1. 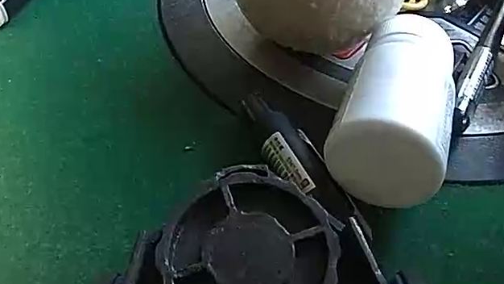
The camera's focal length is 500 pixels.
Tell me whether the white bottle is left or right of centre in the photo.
right
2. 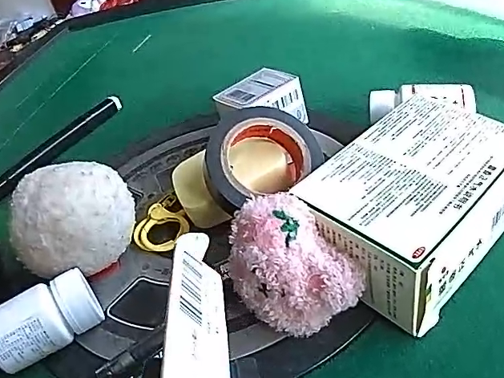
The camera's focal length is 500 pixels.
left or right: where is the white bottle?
left
